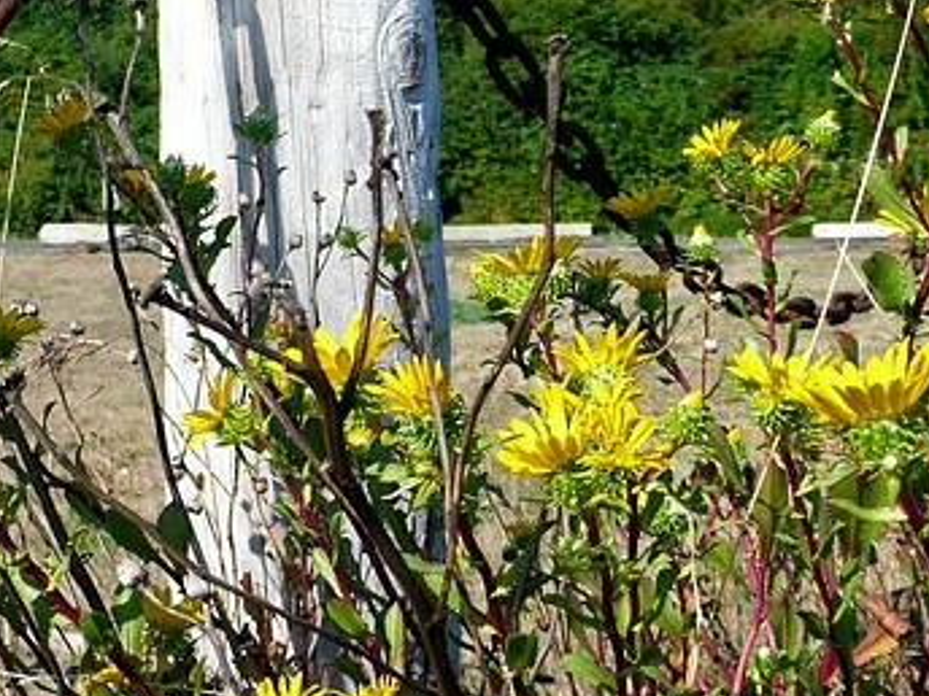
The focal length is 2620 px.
[request] Which is closer to where the photo was taken from, the yellow wildflower at column 581, row 435 or pixel column 303, row 160? Reply in plain English.
[reply] That's the yellow wildflower at column 581, row 435.
[request] distance from pixel column 371, row 93 to the yellow wildflower at column 581, row 435? Reply in plain English.
[reply] Around 37 cm, point to point.
[request] depth of pixel column 409, row 60
Reply in plain English.
[reply] 111 cm from the camera.
[request] Figure out whether pixel column 581, row 443 or pixel column 371, row 93 is nearer the camera. Reply in plain English.
[reply] Going with pixel column 581, row 443.
[request] What distance is there between pixel column 581, row 443 and pixel column 303, row 160? Reply in plain English.
[reply] It comes to 36 cm.
